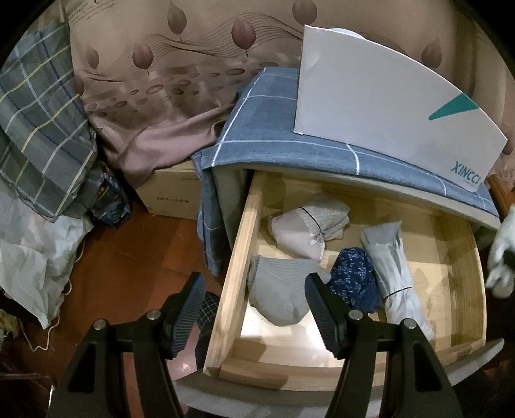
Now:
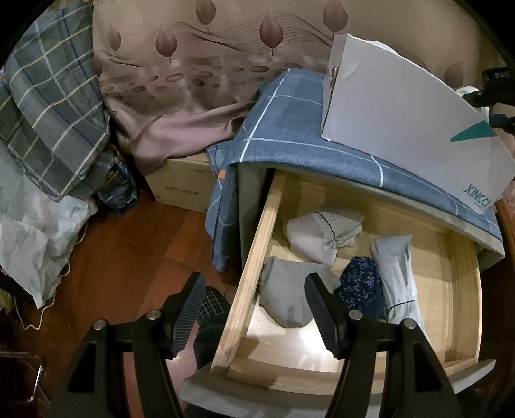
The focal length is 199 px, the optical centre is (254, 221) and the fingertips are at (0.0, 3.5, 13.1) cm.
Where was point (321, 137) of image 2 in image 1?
[293, 132]
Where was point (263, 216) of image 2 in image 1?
[244, 216]
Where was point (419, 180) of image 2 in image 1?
[400, 163]
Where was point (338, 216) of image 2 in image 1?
[322, 209]
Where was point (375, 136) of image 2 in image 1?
[348, 125]
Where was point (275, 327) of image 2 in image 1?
[268, 326]
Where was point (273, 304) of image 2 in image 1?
[262, 303]
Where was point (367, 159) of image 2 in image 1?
[342, 149]
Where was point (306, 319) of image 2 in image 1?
[297, 316]
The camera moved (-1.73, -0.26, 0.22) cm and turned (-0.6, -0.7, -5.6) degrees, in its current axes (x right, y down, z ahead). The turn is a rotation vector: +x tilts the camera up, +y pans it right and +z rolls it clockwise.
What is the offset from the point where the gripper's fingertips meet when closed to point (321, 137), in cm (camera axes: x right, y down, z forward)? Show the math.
Match in image 1: (293, 132)
Lens distortion: too large to triangulate
Depth by eye ≈ 18.0 cm
Right of the camera ≈ 6.8 cm
Down from the camera ≈ -8.5 cm
Offset = (right, down, depth) − fingertips = (6.8, -8.5, 18.0) − (0.0, 3.5, 13.1) = (6.8, -12.0, 4.9) cm
Between the fingers? no
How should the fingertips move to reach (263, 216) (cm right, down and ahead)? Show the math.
Match in image 1: (244, 216)
Lens distortion: small
Corrected for the turn = (244, 216) rotated by (0.6, 0.7, 5.6) degrees = (247, 213)
Parallax in x = 247 − 263 = -16 px
Pixels from centre = 247 − 254 = -7 px
Depth = (focal length × move right − pixels from centre × move ahead) ÷ parallax = (199 × (-1.73) − (-7) × 0.22) ÷ (-16) = (-344.27 − (-1.54)) ÷ (-16) = -342.73 ÷ (-16) = 21.4 cm
Right of the camera = (x − centre x) × depth ÷ focal length = (263 − 254) × 21.4 ÷ 199 = 1.0 cm
Down from the camera = (y − centre y) × depth ÷ focal length = (216 − 221) × 21.4 ÷ 199 = -0.5 cm
Offset = (right, down, depth) − fingertips = (1.0, -0.5, 21.4) − (0.0, 3.5, 13.1) = (1.0, -4.0, 8.3) cm
Between the fingers? no
